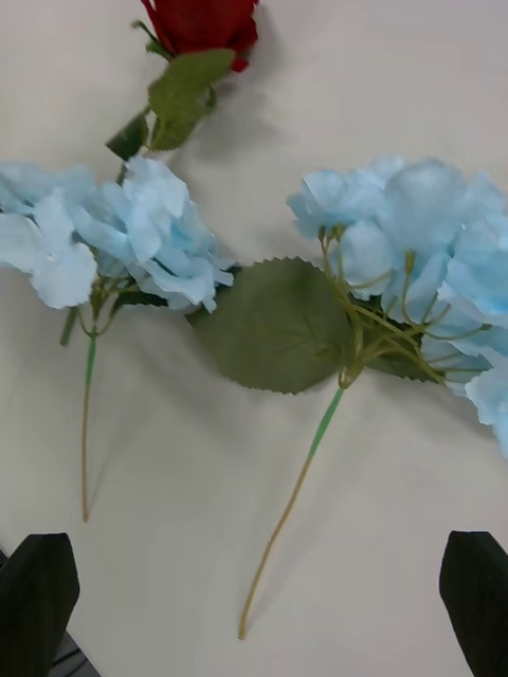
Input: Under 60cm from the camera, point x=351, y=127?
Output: Yes
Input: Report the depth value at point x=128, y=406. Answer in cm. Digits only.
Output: 33.5
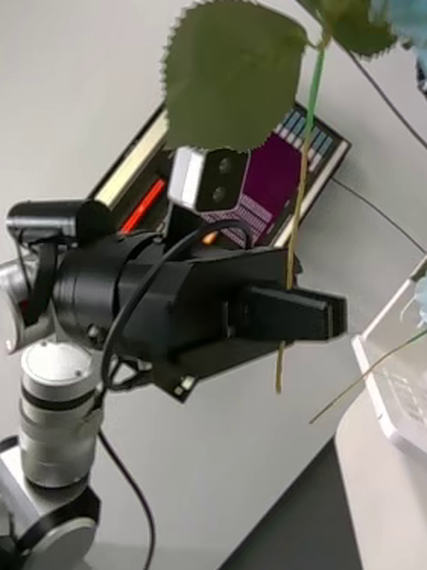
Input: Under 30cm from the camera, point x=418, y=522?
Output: No
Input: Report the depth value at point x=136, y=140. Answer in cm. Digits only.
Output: 201.3
